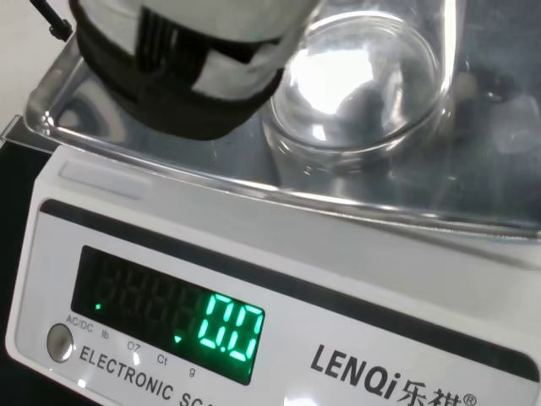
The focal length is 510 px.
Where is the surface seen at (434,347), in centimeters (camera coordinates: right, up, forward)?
(4.3, -3.9, 14.0)

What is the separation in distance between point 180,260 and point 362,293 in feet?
0.20

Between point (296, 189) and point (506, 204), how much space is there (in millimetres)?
58

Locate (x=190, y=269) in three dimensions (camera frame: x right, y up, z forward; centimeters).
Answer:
(-2.7, -2.1, 16.9)

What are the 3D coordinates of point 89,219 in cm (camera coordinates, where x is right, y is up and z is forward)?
(-6.5, -0.6, 18.4)

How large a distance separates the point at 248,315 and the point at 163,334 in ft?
0.10

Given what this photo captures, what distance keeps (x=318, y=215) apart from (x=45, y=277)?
10.5 cm

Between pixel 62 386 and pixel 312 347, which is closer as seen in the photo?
pixel 312 347

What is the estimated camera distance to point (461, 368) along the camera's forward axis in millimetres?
137

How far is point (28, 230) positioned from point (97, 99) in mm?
56

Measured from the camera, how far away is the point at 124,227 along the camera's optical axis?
7.02 inches

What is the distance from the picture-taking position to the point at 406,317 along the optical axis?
143 mm

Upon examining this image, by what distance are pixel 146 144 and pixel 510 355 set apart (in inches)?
4.95

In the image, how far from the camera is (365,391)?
0.15 meters

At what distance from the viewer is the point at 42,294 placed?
191 mm

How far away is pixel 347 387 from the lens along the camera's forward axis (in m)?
0.15

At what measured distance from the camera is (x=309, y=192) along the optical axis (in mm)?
153

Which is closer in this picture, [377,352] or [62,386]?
[377,352]

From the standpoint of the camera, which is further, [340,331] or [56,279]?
[56,279]

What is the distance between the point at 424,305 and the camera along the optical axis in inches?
5.60

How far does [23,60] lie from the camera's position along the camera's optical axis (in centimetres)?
31.2
